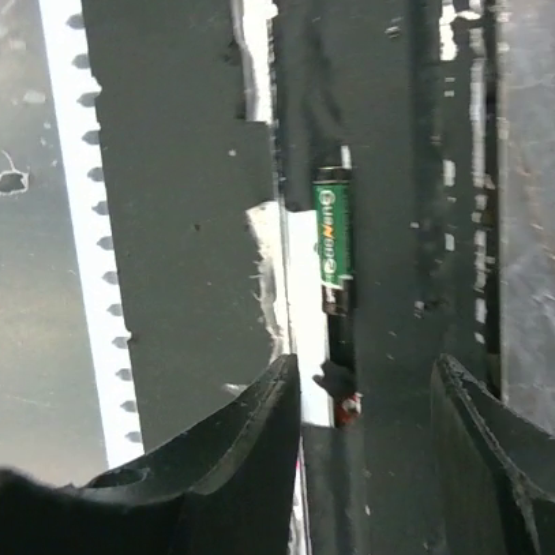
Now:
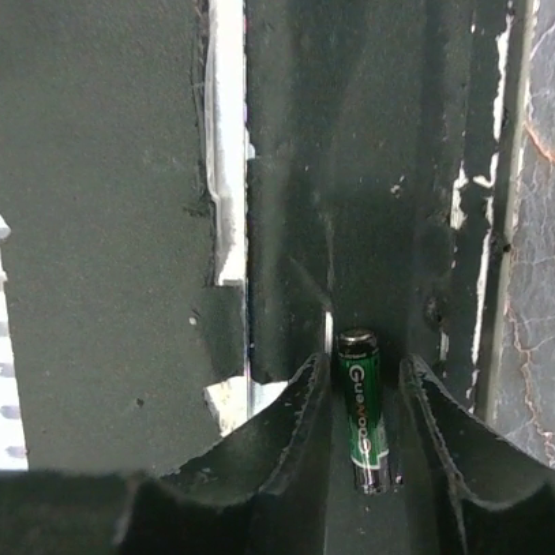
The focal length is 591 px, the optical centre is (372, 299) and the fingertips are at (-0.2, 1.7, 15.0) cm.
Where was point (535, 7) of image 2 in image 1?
out of view
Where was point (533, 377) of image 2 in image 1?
[539, 200]
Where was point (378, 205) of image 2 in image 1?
[379, 46]
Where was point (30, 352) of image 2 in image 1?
[117, 186]
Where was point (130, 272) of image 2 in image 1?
[184, 114]
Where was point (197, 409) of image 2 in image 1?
[240, 231]
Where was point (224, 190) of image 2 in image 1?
[250, 41]
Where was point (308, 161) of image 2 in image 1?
[319, 13]
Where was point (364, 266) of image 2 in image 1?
[371, 102]
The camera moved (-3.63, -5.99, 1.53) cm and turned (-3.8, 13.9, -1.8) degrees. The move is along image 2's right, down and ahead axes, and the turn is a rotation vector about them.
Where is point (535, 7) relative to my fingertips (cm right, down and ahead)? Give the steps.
Match in image 1: out of view, so can't triangulate
Estimated depth ≈ 13.2 cm
Right of the camera = (x - centre x) * depth / focal length = (535 - 372) * 13.2 / 591 = 3.6 cm
Down from the camera = (y - centre y) * depth / focal length = (7 - 299) * 13.2 / 591 = -6.5 cm
From the fingertips = (right, down, depth) - fingertips = (3.6, -6.5, 13.2) - (-0.2, 1.7, 15.0) = (3.8, -8.2, -1.8) cm
Between the fingers? no
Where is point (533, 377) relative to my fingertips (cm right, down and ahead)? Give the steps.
Match in image 1: (539, 200)
Lens distortion: small
Corrected for the turn = (539, 200) rotated by (3.8, -13.9, 1.8) degrees = (396, 167)
Shift in y = 167 - 377 = -210 px
Pixels from centre = 167 - 299 = -132 px
Depth = (focal length * move down - pixels from centre * move ahead) / shift = (591 * (-5.99) - (-132) * 1.53) / (-210) = (-3540.09 - (-201.96)) / (-210) = -3338.13 / (-210) = 15.9 cm
Right of the camera = (x - centre x) * depth / focal length = (533 - 372) * 15.9 / 591 = 4.3 cm
Down from the camera = (y - centre y) * depth / focal length = (377 - 299) * 15.9 / 591 = 2.1 cm
From the fingertips = (right, down, depth) - fingertips = (4.3, 2.1, 15.9) - (-0.2, 1.7, 15.0) = (4.5, 0.4, 0.9) cm
Between the fingers? maybe
